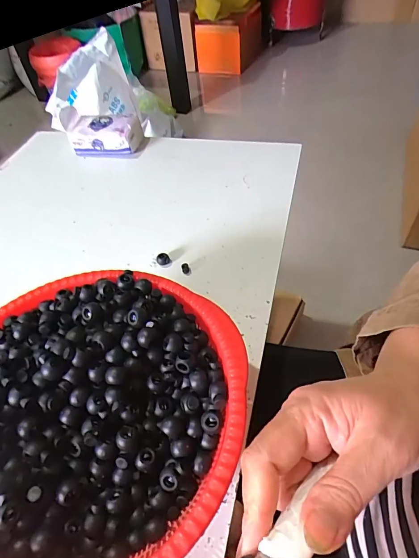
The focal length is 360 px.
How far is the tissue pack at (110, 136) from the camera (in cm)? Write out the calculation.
Endpoints: (67, 138), (144, 134)
Real size ~ 13.3 cm
Apparent size = sqrt((144 - 67)**2 + (138 - 134)**2) = 77 px
Depth = focal length * real size / apparent size = 360 * 13.3 / 77 = 62.2 cm
